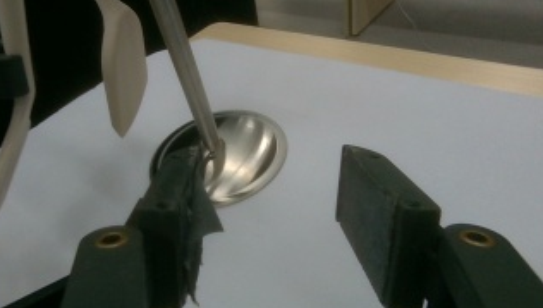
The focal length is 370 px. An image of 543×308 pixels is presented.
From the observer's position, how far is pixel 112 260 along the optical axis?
60mm

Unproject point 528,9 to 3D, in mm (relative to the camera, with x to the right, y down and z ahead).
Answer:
(1213, -687, 1873)

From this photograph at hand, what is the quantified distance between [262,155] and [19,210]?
261 mm

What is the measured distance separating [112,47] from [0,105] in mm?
787

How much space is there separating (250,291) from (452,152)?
22.0 cm

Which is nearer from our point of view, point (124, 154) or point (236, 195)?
point (236, 195)

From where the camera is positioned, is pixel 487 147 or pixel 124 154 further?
pixel 124 154

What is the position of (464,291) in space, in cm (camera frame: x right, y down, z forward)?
(3.0, 2.2, 6.2)

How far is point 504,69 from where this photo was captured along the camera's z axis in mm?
462

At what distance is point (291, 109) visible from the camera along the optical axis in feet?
1.425

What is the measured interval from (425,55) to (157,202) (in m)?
0.508

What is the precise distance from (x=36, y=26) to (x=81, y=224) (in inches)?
27.44

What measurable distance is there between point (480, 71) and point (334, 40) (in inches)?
7.92

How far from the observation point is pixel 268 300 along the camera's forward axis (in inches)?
10.66

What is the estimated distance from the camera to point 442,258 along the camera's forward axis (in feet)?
0.234

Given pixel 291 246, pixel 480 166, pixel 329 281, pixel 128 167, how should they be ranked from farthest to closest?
pixel 128 167 → pixel 480 166 → pixel 291 246 → pixel 329 281

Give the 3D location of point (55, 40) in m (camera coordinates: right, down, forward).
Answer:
(-0.523, -0.275, 0.855)

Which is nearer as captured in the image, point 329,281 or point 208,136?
point 329,281

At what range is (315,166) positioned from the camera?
36.2 cm

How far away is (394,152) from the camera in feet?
1.189

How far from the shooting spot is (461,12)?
6.392ft

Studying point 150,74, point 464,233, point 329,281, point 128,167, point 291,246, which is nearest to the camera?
point 464,233

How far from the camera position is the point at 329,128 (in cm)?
40.0
